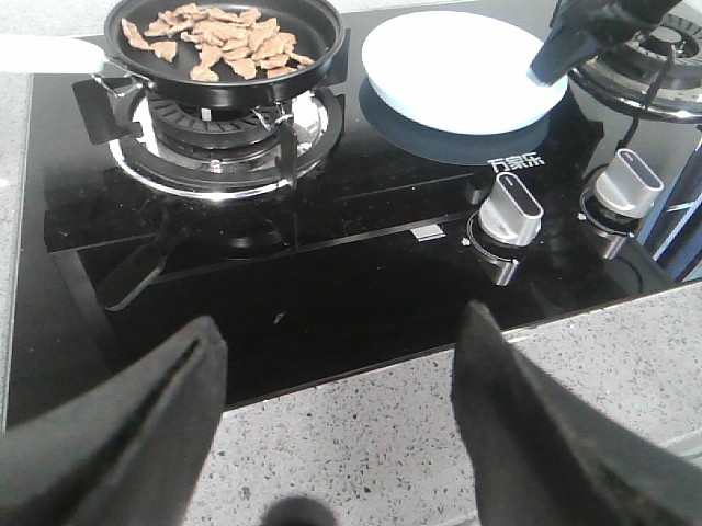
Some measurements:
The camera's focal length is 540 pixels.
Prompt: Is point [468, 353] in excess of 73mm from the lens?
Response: yes

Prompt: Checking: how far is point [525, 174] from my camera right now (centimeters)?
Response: Looks like 42.6cm.

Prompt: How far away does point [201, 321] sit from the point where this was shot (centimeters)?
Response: Somewhere near 10.3cm.

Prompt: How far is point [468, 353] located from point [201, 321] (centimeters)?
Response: Looks like 5.3cm.

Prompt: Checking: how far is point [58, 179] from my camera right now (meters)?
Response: Approximately 0.392m.

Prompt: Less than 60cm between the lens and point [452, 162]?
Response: yes

